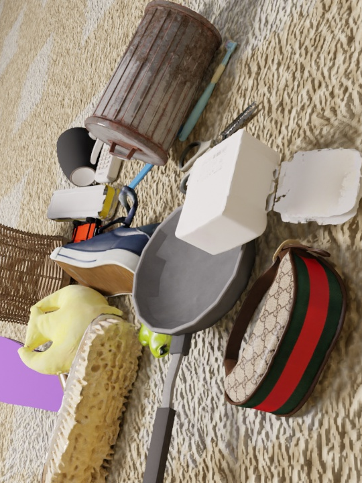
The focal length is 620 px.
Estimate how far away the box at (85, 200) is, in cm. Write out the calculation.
Opposite edges: (48, 205), (114, 200)
True span parallel to the image plane ≈ 12.2 cm
Span in pixels = √((114 − 48)² + (205 − 200)²) = 66 px
Depth = focal length × true span / span in pixels = 620 × 12.2 / 66 = 114.6 cm
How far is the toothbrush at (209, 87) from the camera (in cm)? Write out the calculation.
Opposite edges: (233, 41), (180, 141)
True span parallel to the image plane ≈ 16.1 cm
Span in pixels = √((233 − 180)² + (141 − 41)²) = 113 px
Depth = focal length × true span / span in pixels = 620 × 16.1 / 113 = 88.3 cm
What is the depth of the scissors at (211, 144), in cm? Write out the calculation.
Opposite edges: (255, 102), (178, 187)
True span parallel to the image plane ≈ 15.1 cm
Span in pixels = √((255 − 178)² + (187 − 102)²) = 115 px
Depth = focal length × true span / span in pixels = 620 × 15.1 / 115 = 81.4 cm
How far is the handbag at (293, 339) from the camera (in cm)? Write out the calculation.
Opposite edges: (318, 248), (248, 408)
True span parallel to the image plane ≈ 16.6 cm
Span in pixels = √((318 − 248)² + (408 − 248)²) = 175 px
Depth = focal length × true span / span in pixels = 620 × 16.6 / 175 = 58.8 cm
